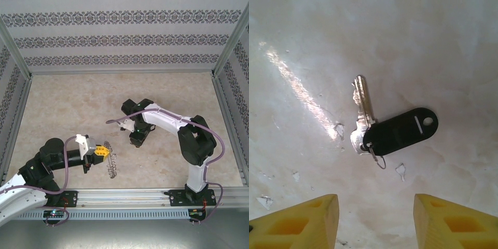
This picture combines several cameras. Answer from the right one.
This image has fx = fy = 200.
What's the z-distance of the key seen at x=362, y=111 from the camera? Round it.
13 cm
Between pixel x=436, y=22 and pixel x=348, y=18, how far is it? Round it.
4 cm
For this image, determine the depth of pixel x=348, y=18. Round it.
10 cm
I want to know how far pixel x=369, y=197 is from the camera. Round it.
16 cm
is pixel x=265, y=224 more distant from the lens than pixel x=341, y=204
Reply YES or NO.
NO
How long would a straight line from the key seen at x=362, y=111 to pixel x=369, y=197 be? Round it.
7 cm
